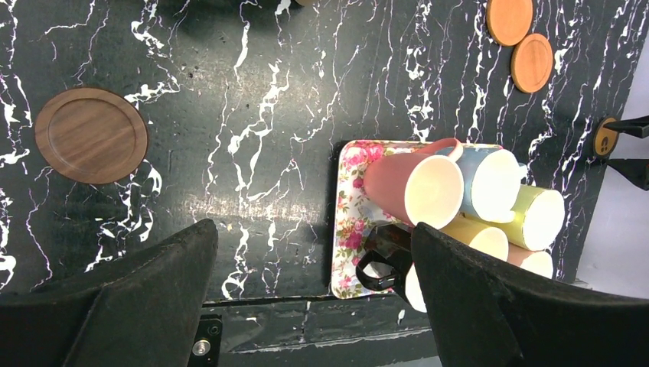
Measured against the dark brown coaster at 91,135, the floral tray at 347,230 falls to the right in the image.
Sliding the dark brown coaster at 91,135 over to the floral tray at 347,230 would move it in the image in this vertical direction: down.
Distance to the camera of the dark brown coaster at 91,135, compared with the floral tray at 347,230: closer.
